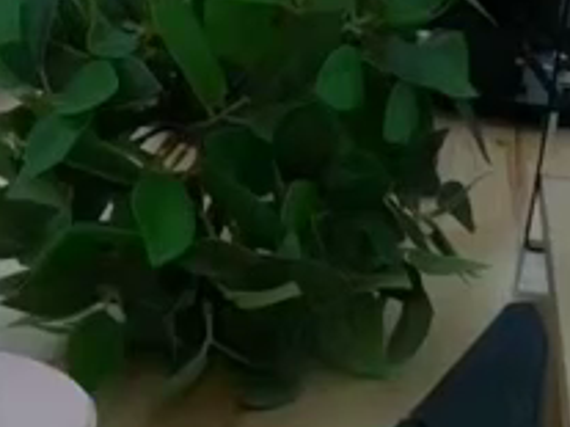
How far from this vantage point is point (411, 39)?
14.02 inches

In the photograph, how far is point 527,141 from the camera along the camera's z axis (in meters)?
0.690

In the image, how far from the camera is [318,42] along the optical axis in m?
0.338

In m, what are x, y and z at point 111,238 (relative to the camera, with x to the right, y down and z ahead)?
(-0.058, 0.009, 0.337)

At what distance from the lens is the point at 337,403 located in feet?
1.247

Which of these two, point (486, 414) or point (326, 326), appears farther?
point (326, 326)

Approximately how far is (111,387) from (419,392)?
12.6 centimetres

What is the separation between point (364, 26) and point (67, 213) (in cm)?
12.7

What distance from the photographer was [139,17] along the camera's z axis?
1.158ft

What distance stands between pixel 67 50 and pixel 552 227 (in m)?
0.239

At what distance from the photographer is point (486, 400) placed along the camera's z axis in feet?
0.251

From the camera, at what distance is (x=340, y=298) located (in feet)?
1.180

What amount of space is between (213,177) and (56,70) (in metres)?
0.068

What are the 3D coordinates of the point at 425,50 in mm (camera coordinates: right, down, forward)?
(56, -64, 350)

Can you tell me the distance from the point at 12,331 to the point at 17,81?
0.124m

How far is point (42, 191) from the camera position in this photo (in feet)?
1.090

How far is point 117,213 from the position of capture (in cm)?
34.2

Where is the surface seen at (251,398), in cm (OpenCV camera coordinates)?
(-1.2, 7.5, 37.8)

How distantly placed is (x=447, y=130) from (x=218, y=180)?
3.78 inches
